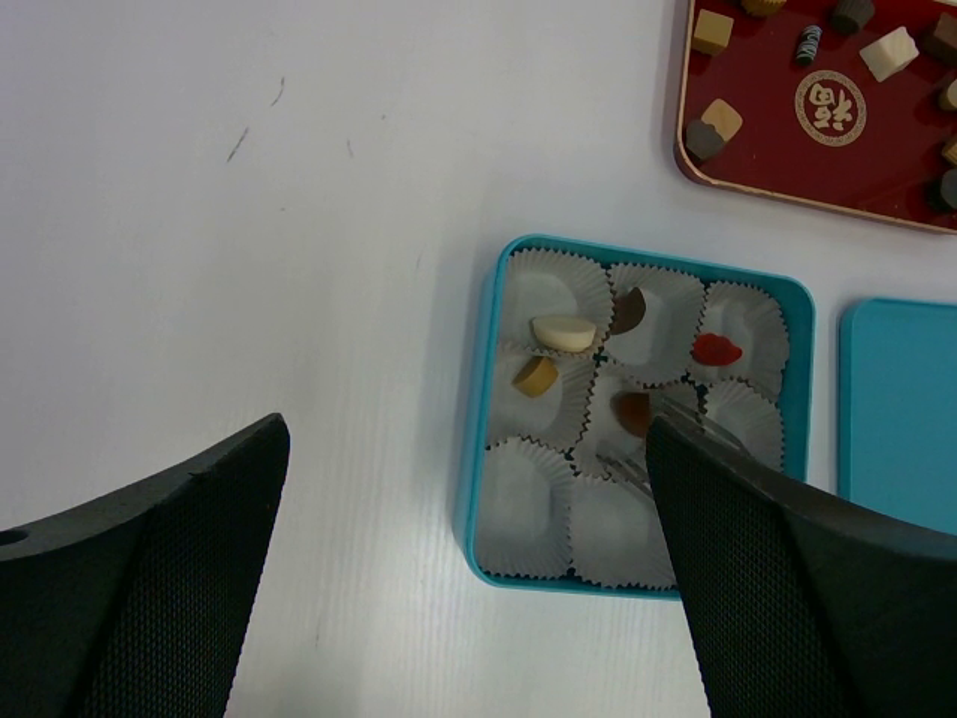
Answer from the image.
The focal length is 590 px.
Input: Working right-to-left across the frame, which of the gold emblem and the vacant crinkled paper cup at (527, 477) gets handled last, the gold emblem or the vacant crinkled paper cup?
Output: the vacant crinkled paper cup
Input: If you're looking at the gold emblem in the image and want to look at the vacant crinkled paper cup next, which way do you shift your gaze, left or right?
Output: left
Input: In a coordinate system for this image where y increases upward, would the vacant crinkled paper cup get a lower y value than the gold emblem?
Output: yes
